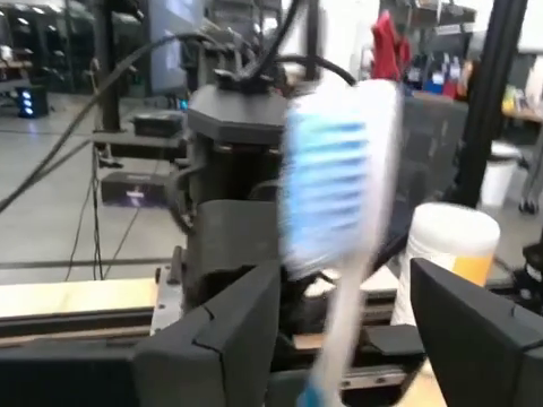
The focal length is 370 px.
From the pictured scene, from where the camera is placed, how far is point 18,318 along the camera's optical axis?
52.5cm

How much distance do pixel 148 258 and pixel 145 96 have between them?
5.178 ft

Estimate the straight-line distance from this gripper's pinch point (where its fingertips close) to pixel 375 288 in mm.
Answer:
566

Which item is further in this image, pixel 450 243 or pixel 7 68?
pixel 7 68

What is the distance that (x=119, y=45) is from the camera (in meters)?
1.086

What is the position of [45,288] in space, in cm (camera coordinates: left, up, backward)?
(36.0, -13.7, -62.1)

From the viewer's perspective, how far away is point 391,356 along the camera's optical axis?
17.9 cm

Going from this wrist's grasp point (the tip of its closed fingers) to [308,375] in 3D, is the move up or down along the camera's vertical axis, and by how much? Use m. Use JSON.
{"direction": "down", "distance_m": 0.058}

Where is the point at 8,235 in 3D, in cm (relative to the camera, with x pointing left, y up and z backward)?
(172.8, -21.4, -258.3)

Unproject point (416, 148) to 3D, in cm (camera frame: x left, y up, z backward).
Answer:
(-81.7, 30.9, -198.8)

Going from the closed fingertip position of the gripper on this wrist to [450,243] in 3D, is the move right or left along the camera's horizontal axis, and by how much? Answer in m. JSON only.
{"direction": "right", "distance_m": 0.191}

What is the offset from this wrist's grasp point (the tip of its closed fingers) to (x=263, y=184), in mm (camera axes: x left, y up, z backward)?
(26, 31, -109)

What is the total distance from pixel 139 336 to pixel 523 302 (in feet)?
2.099

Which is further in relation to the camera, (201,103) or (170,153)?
(170,153)

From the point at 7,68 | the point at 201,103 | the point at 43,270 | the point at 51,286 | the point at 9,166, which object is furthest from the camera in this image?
the point at 7,68

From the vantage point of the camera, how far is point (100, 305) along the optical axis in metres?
0.584

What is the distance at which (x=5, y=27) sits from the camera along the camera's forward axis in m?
4.796

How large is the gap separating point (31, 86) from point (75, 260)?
3.796 m

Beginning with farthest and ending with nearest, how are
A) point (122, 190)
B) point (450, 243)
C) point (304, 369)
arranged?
point (122, 190)
point (450, 243)
point (304, 369)

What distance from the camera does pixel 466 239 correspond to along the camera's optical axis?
408mm

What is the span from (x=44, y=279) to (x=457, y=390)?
2.474 meters

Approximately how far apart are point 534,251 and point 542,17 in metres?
4.684

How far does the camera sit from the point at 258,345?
7.9 centimetres

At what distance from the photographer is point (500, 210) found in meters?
3.463

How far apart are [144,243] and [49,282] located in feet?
1.947

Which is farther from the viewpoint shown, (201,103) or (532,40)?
(532,40)

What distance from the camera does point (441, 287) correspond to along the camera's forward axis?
0.081m
